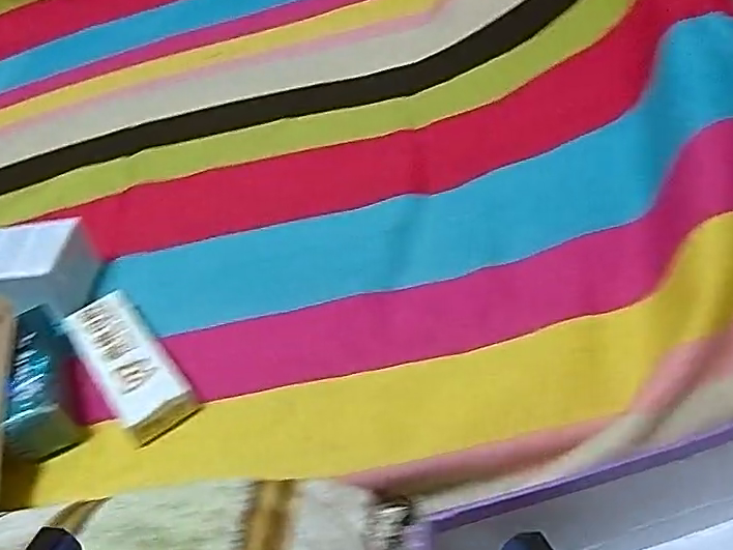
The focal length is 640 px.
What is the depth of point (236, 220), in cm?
34.2
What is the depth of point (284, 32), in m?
0.494
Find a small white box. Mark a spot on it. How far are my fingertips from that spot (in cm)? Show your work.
Where the fingertips would meet: pixel (292, 542), depth ≈ 12.9 cm
Small white box: pixel (128, 364), depth ≈ 27.0 cm
Forward = object depth - fingertip depth = 27.0 - 12.9 = 14.1 cm
Right of the fingertips ≈ -6.9 cm
Down from the fingertips ≈ -3.7 cm
Straight-line distance = √(forward² + right² + down²) = √(14.1² + (-6.9)² + (-3.7)²) = 16.1 cm
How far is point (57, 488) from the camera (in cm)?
25.6
